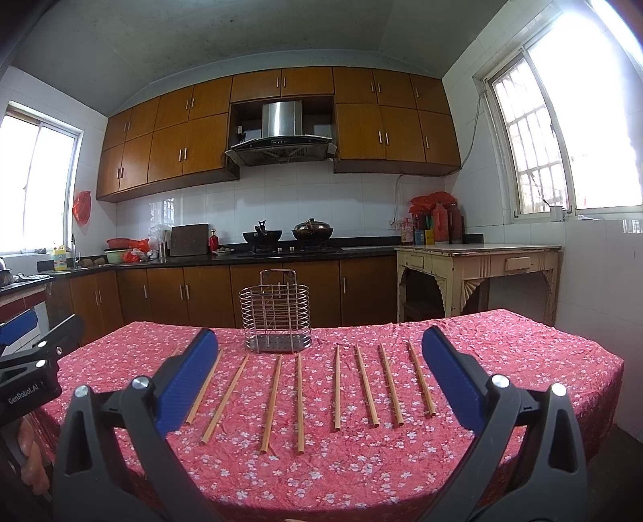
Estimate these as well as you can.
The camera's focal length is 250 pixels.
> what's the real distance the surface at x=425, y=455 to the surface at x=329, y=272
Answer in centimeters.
The distance is about 145.5 centimeters.
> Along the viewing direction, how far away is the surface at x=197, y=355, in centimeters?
The depth is 9.1 centimeters.
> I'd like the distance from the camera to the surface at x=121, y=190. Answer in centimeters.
It's roughly 171.2 centimeters from the lens.
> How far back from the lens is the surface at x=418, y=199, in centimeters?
Roughly 210.7 centimeters.
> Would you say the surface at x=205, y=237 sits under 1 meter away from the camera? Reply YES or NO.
NO.
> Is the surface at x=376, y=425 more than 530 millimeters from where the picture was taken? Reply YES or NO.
NO.
